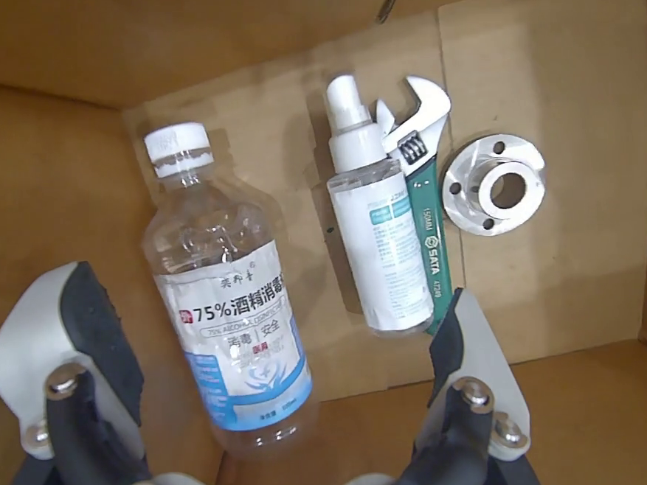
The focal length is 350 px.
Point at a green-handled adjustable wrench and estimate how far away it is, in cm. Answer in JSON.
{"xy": [412, 142], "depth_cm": 20.1}
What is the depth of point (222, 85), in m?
0.205
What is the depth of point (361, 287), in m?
0.225
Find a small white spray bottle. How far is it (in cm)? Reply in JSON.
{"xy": [367, 189], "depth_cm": 19.7}
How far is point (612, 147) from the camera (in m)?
0.203
